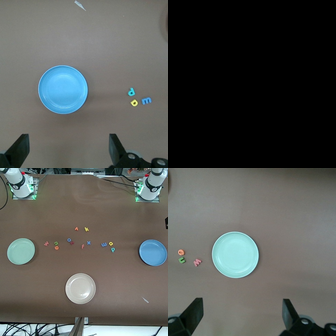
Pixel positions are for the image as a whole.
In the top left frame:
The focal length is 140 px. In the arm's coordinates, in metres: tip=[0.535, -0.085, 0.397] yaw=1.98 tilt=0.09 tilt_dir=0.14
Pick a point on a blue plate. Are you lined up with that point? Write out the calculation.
Blue plate: pixel (63, 89)
Where the gripper would land: (77, 84)
Gap right in the picture ~ -0.059 m
Gap up in the picture ~ -0.023 m
Picture right, in the arm's axes = (cos(yaw), sin(yaw)) = (cos(1.98), sin(1.98)) = (-0.398, 0.917)
Picture up, in the arm's axes = (-sin(yaw), cos(yaw)) = (-0.917, -0.398)
Move = gap right * picture right + gap up * picture up = -0.059 * (-0.398, 0.917) + (-0.023) * (-0.917, -0.398) = (0.045, -0.045) m
New position = tip + move = (0.535, -0.085) + (0.045, -0.045) = (0.580, -0.130) m
Length of the move = sqrt(0.045**2 + (-0.045)**2) = 0.064 m
Lined up (within 0.02 m)? 0.064 >= 0.02, so no
